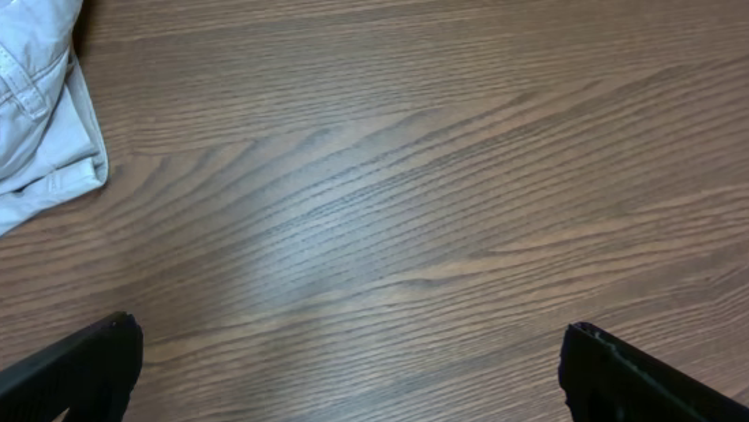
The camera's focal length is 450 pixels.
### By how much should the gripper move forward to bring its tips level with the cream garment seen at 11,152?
~6.1 inches

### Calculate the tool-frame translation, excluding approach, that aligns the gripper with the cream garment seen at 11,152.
7.5 inches to the left, 0.8 inches down

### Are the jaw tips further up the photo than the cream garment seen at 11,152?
no

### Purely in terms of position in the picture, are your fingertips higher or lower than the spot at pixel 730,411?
higher

